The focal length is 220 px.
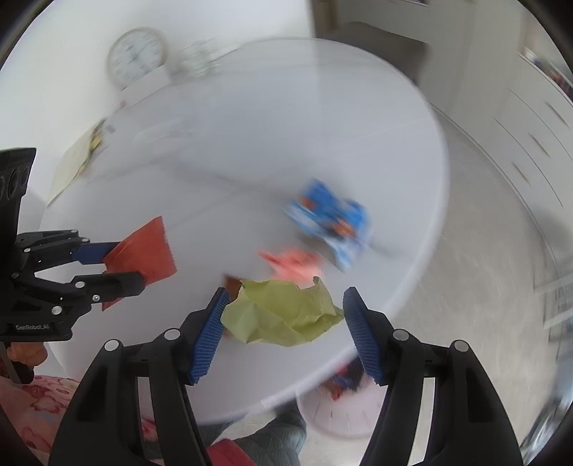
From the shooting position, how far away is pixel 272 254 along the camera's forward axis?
0.729 feet

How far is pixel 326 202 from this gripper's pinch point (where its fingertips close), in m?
0.102

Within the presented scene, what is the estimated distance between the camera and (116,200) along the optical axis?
0.310 meters

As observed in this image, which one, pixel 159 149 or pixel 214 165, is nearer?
pixel 214 165

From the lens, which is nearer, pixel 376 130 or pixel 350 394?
pixel 376 130

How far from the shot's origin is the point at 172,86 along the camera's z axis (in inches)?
20.43

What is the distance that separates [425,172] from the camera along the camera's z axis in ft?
0.781

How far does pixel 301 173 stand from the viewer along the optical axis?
26.2cm

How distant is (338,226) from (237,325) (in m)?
0.120

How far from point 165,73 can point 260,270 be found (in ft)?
2.514

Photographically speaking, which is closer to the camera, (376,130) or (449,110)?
(376,130)

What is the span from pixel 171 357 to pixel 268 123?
0.341 metres

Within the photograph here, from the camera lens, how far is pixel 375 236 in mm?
214

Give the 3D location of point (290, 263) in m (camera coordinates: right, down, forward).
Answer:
(0.004, 0.023, 0.200)

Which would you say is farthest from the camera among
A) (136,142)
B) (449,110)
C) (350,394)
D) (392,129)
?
(449,110)

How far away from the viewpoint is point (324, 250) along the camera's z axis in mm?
215

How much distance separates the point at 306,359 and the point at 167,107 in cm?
61.6

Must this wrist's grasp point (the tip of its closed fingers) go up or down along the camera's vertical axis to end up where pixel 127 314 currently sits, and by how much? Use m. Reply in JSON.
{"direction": "down", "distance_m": 0.060}

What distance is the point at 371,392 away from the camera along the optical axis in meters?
0.433

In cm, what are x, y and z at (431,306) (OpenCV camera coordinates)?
(62.9, 29.6, 77.5)

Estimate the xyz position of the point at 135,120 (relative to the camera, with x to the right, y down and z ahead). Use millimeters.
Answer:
(-430, -335, 454)

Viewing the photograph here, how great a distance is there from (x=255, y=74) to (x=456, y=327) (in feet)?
3.904

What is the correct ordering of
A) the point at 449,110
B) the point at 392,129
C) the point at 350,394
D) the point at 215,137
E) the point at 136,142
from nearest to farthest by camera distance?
1. the point at 392,129
2. the point at 215,137
3. the point at 136,142
4. the point at 350,394
5. the point at 449,110

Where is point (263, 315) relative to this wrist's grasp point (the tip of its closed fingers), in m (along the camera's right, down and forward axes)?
(-0.013, 0.002, -0.025)

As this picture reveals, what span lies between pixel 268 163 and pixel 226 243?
120 millimetres

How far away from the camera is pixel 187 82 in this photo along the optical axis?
1.635 ft

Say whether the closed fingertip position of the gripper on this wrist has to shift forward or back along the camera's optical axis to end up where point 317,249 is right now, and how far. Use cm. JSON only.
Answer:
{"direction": "forward", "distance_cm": 8.7}
